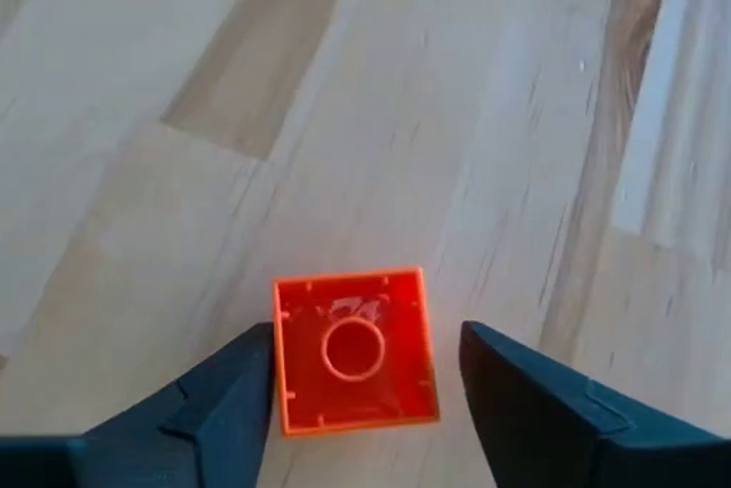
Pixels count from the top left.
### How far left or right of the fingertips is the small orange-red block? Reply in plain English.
The horizontal offset in the image from the tool tip to the small orange-red block is 6 millimetres to the left.

